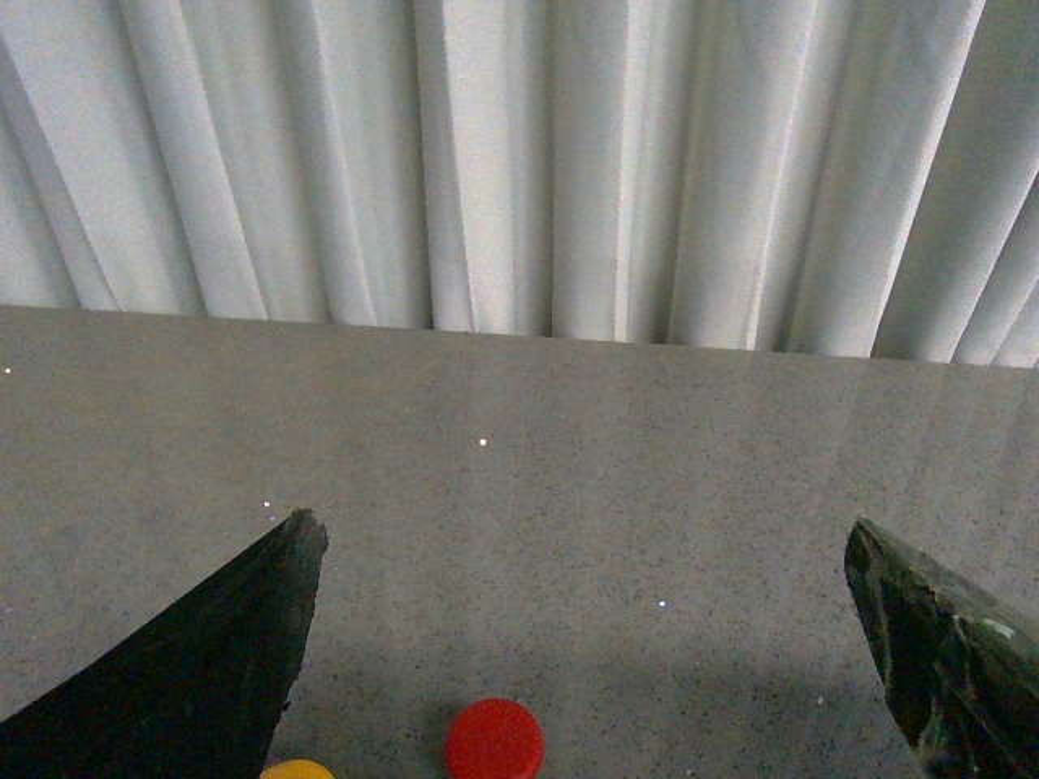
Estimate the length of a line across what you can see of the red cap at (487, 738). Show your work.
True size ≈ 3.8 cm
Edges: (447, 738), (544, 738)
Size in the image = 544 − 447 = 97 px
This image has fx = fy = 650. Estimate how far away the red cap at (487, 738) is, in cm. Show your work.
Depth = focal length × true size ÷ size in the image = 650 × 3.8 ÷ 97 = 25.5 cm
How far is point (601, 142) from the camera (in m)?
0.581
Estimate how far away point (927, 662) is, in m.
0.080
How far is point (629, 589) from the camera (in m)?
0.407
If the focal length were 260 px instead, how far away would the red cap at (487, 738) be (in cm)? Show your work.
Depth = focal length × true size ÷ size in the image = 260 × 3.8 ÷ 97 = 10.2 cm
